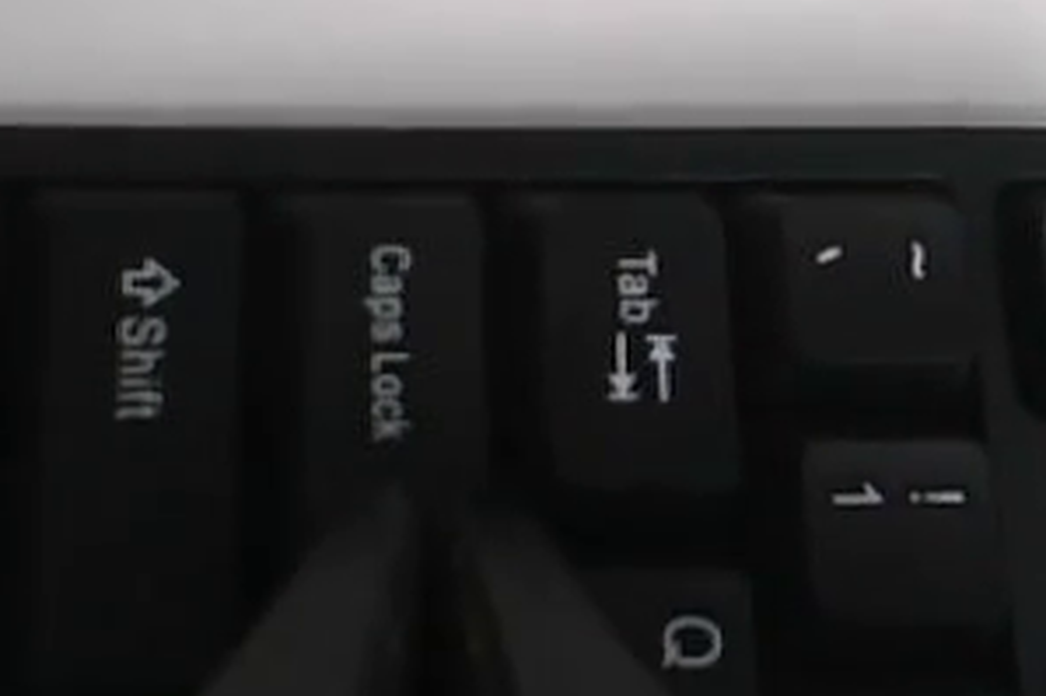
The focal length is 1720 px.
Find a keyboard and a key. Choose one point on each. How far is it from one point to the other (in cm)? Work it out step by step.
Keyboard: at (935, 449), depth ≈ 13.1 cm
Key: at (134, 396), depth ≈ 12.9 cm
Gap across the image ≈ 6.0 cm
Depth gap = 13.1 - 12.9 = 0.2 cm
Distance = √(gap across the image² + depth gap²) = √(6.0² + 0.2²) = 6.0 cm
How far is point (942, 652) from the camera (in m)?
0.127
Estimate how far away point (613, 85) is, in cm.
16.1
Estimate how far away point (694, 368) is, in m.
0.132
